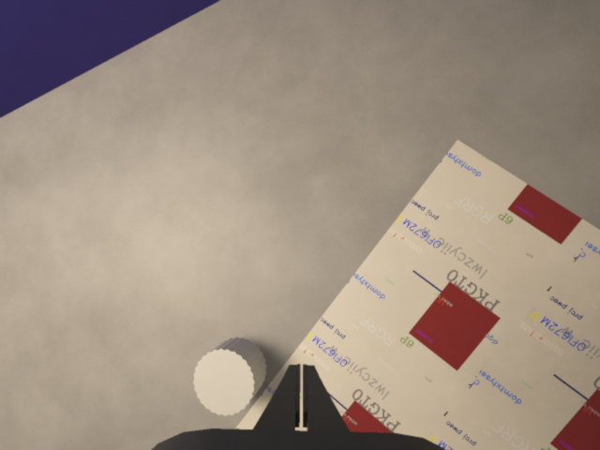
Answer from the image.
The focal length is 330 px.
What's the range from the camera to the cap at pixel (x=230, y=376) (cm)?
=> 21.4
Distance of the cap at pixel (x=230, y=376) relative to point (x=324, y=382) (cm)?
=> 6.5
Quick one: depth of point (x=177, y=368) (cm)?
=> 25.1
How far into the scene is point (x=324, y=382), counting from the camera (cm)?
=> 22.9
Distance of point (x=563, y=208) from the lens (cm)?
=> 20.6
i need the depth for point (x=217, y=263)
Report lengths in cm.
=> 24.9
the camera and point (x=300, y=334) less than 50 centimeters apart? Return a boolean.
=> True
Report the depth value at point (x=424, y=338). Report lengths in cm.
=> 21.8
